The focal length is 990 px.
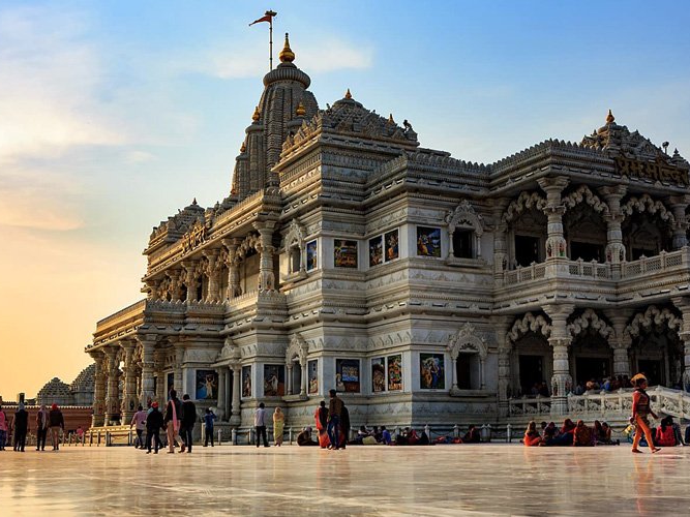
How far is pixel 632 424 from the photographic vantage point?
73.0 feet

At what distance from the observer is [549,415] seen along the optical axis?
33.7 m

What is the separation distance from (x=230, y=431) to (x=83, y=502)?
33.1m

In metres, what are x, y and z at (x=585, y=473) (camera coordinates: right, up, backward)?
(2.96, -2.65, -12.14)

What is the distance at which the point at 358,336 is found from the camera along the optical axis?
39.0 metres

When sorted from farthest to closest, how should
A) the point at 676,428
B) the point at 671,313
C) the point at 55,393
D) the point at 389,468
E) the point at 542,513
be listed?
1. the point at 55,393
2. the point at 671,313
3. the point at 676,428
4. the point at 389,468
5. the point at 542,513

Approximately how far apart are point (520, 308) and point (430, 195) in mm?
5517

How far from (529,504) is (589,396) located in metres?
25.3

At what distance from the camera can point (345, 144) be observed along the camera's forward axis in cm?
4134

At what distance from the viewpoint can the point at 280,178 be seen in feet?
147

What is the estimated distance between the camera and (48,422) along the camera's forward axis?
112 ft

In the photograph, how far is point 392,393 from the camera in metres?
36.6

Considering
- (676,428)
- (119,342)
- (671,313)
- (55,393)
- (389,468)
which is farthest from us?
(55,393)

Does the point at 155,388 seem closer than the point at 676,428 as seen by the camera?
No

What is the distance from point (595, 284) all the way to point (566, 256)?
1.41 m

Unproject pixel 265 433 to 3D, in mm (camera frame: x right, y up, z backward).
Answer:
(-2670, -5878, -33050)

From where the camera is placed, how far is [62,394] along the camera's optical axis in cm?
7509

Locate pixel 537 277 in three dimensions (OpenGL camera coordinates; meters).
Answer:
(7.01, -0.70, -35.83)

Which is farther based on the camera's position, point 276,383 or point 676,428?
point 276,383

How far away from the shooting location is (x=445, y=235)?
1482 inches

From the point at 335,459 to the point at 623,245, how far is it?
2138 centimetres

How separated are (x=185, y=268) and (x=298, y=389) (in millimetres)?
17152

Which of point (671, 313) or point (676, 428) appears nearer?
point (676, 428)
